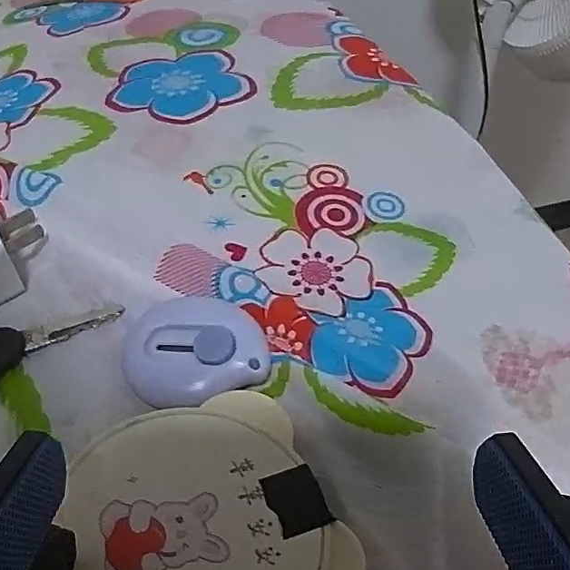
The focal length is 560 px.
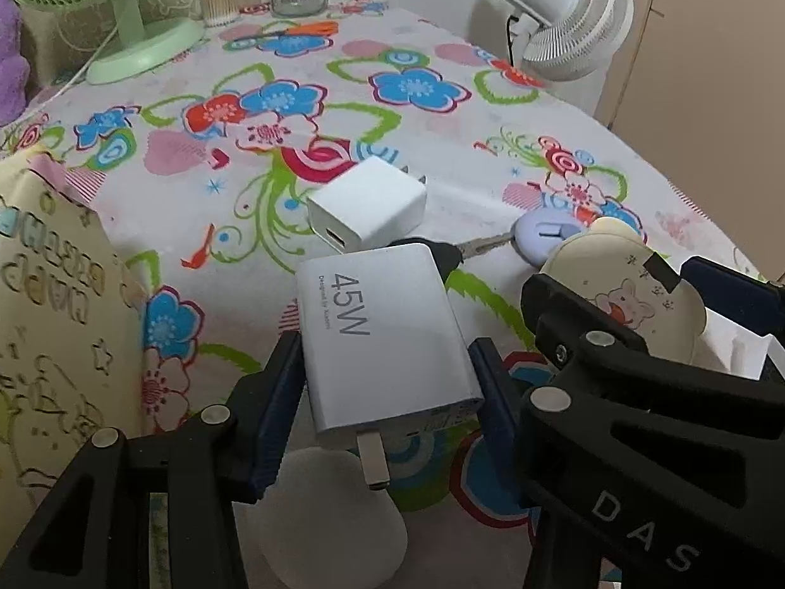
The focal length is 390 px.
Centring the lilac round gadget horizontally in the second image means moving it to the left.
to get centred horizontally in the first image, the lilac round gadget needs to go right.
